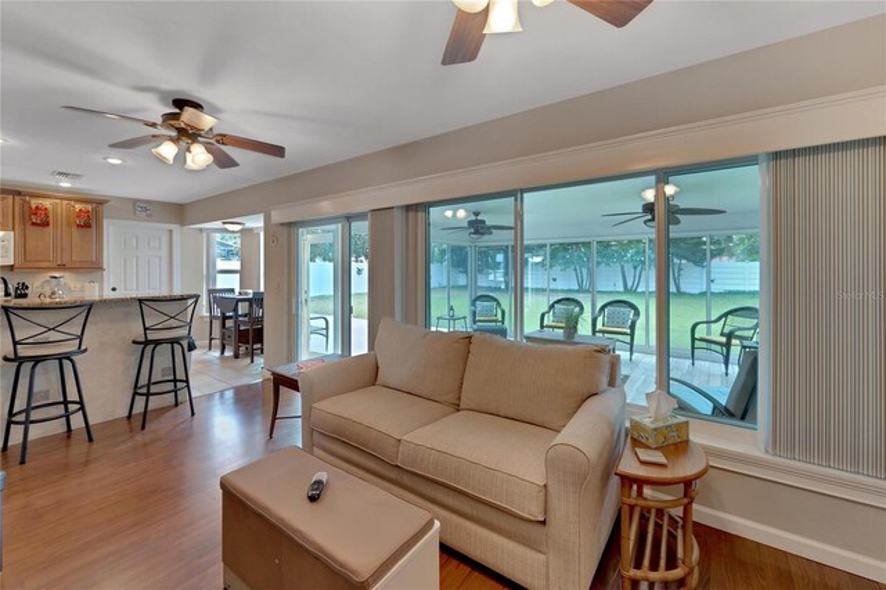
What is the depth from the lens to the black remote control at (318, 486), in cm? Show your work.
Edge pixels: (323, 471), (310, 502)
Real size across the view: about 12.7 cm
Size in the image = sqrt((323 - 310)^2 + (502 - 471)^2) = 34 px
Focal length: about 390 px
Depth = focal length * real size / size in the image = 390 * 12.7 / 34 = 145.7 cm
